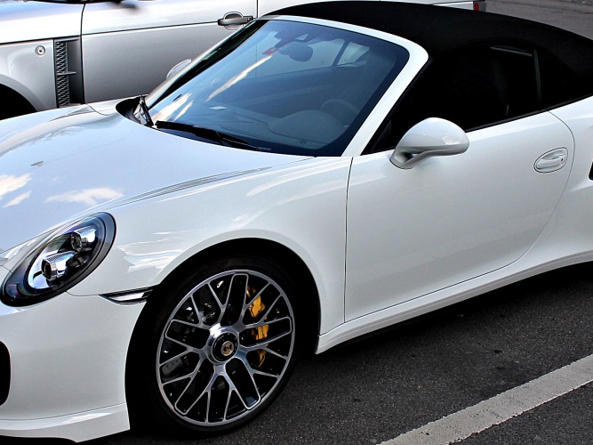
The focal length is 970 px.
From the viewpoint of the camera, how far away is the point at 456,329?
4.51m

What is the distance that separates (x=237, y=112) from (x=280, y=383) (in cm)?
120

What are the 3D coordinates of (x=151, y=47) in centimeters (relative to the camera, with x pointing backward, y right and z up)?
(-623, -93, 113)

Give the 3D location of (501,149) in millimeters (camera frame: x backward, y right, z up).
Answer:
(-4186, 883, 316)

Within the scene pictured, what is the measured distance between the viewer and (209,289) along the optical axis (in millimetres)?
3371

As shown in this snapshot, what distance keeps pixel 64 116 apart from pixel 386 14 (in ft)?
5.25

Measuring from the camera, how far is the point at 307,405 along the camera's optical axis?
3798 millimetres

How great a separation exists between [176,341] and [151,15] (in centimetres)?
338

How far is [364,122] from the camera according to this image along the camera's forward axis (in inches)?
152

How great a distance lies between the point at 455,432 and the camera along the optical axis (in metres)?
3.60

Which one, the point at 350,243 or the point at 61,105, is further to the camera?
the point at 61,105

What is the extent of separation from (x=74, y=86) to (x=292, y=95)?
7.76ft

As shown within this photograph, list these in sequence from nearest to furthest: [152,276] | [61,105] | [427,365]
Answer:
[152,276]
[427,365]
[61,105]

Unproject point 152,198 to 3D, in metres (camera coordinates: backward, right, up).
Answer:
(-3.42, -0.51, 0.09)

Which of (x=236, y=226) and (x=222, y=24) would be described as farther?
(x=222, y=24)

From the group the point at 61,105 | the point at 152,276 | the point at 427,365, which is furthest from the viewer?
the point at 61,105

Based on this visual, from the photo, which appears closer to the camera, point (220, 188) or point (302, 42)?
point (220, 188)

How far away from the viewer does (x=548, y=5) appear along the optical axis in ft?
64.4

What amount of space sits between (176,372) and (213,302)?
0.27m

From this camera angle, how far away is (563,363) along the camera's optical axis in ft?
13.7

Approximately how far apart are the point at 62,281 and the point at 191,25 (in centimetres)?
351

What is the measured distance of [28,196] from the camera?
3623 millimetres

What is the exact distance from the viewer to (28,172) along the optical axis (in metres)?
3.84
